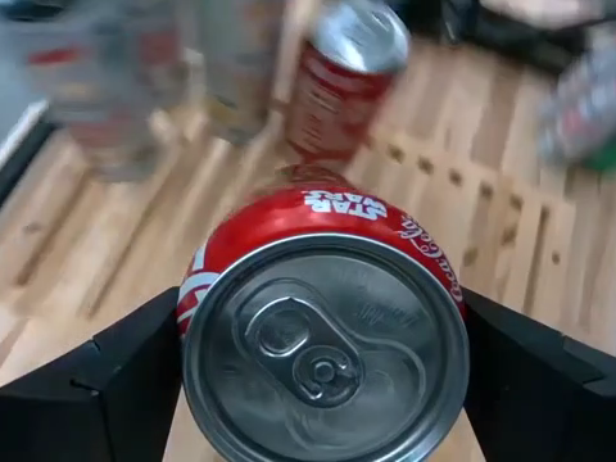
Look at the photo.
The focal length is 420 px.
The distance between the lens and pixel <164, 179> is 31.2 cm.
Of the two, the standing red can at <345, 69> and pixel <7, 300>, the farther is pixel <7, 300>.
Of pixel <303, 59> and pixel <431, 326>, the more distant from the viewpoint is pixel <303, 59>.
The range from the camera to pixel <365, 238> is 8.1 cm.
From where the picture was taken, pixel <309, 45> is about 22.6 cm away.
Seen from the camera, pixel <273, 244> lies at a depth of 8.0 cm.
From pixel <309, 45> to the standing red can at <345, 69> it is 2.6 cm.
Measured in 3D, the distance from pixel <7, 300> to pixel <164, 179> is 13.6 cm.
